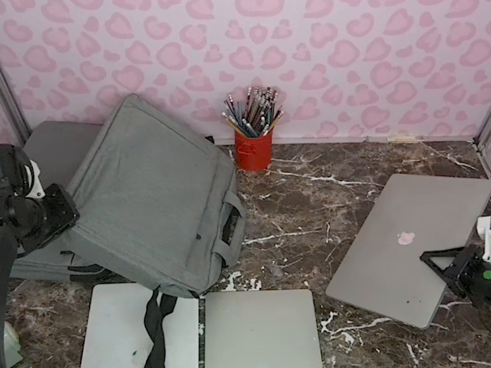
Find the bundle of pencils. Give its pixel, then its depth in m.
(254, 117), 1.113 m
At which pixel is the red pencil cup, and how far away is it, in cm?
(253, 153), 112.2 cm
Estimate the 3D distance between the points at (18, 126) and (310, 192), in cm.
74.5
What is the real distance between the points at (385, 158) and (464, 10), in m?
0.380
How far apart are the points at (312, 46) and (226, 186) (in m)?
0.368
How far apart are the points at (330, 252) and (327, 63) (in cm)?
43.4
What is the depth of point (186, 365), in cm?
86.5
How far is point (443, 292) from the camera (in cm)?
76.7
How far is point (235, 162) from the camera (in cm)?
118.7
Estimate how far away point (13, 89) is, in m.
1.141
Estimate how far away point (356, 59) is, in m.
1.089
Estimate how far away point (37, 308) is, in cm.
94.9
